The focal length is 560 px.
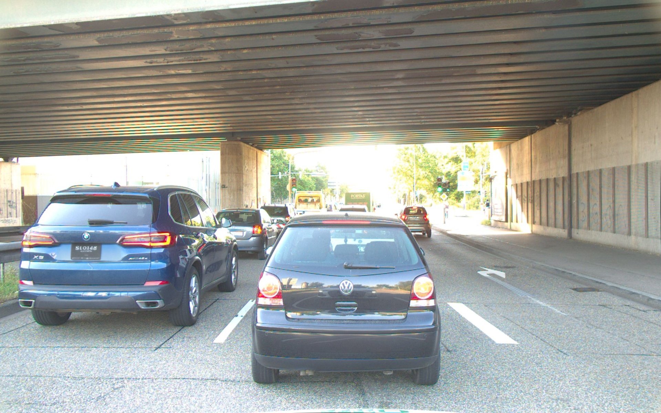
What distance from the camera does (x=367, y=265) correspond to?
436cm

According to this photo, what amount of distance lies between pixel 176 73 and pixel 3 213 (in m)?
32.0

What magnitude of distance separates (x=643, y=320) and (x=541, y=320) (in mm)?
1487

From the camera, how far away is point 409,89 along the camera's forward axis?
18089 mm

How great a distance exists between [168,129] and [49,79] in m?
10.9

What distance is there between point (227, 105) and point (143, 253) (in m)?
15.0

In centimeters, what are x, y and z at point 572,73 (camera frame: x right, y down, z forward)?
(684, -357, 1609)

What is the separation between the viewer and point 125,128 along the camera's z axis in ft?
88.4

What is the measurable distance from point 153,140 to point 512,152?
2025 centimetres

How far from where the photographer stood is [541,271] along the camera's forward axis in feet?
45.1

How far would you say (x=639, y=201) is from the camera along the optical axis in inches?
636

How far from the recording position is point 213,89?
18235 millimetres

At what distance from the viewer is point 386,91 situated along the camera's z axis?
724 inches

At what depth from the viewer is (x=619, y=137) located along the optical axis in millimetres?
17386

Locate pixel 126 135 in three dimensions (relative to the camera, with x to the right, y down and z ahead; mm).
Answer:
(-11022, -3407, 29206)

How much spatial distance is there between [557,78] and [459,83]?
2.92 metres

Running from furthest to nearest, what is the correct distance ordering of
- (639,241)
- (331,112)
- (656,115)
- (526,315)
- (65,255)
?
1. (331,112)
2. (639,241)
3. (656,115)
4. (526,315)
5. (65,255)

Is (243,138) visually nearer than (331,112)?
No

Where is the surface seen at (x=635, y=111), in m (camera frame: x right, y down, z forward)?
(8.86, -2.59, 16.46)

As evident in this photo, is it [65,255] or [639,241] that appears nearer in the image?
[65,255]

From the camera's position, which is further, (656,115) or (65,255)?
(656,115)

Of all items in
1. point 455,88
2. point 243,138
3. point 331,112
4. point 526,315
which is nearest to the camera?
point 526,315

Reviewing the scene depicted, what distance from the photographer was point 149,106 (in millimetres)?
20929
